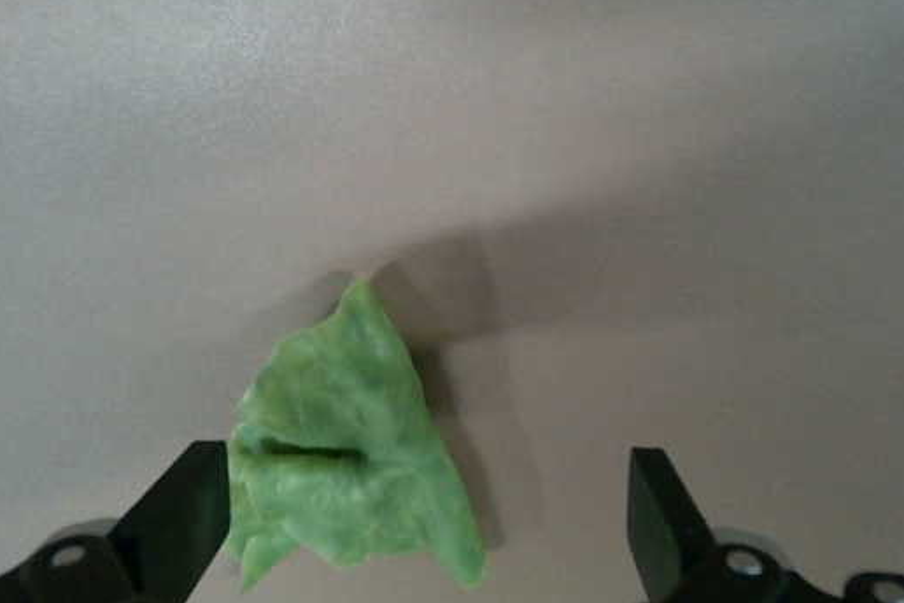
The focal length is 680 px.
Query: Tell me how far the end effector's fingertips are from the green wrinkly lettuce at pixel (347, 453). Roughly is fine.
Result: 7 cm.
